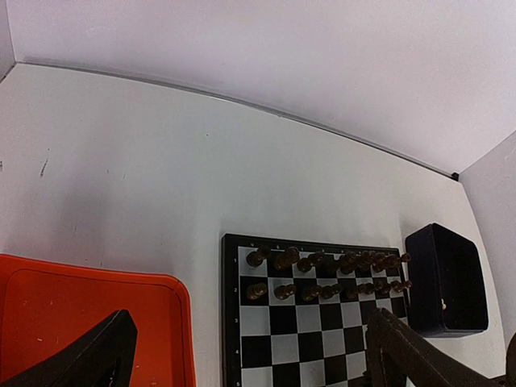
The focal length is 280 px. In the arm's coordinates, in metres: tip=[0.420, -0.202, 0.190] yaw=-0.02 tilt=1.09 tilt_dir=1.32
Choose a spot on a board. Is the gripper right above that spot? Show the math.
Board: at (274, 330)
Going straight down, the gripper lands at: (174, 341)
Error right in the image ≈ 0.098 m
Error up in the image ≈ 0.015 m
Image right, in the arm's axes = (cos(yaw), sin(yaw)) = (cos(-0.02), sin(-0.02)) = (1.000, -0.020)
Image up, in the arm's axes = (-sin(yaw), cos(yaw)) = (0.020, 1.000)
Move = error right × image right + error up × image up = 0.098 × (1.000, -0.020) + 0.015 × (0.020, 1.000) = (0.098, 0.013) m
Target = tip + move = (0.420, -0.202) + (0.098, 0.013) = (0.518, -0.189) m
Distance to move = √(0.098² + 0.013²) = 0.099 m
Lined up (within 0.02 m)? 0.099 ≥ 0.02, so no
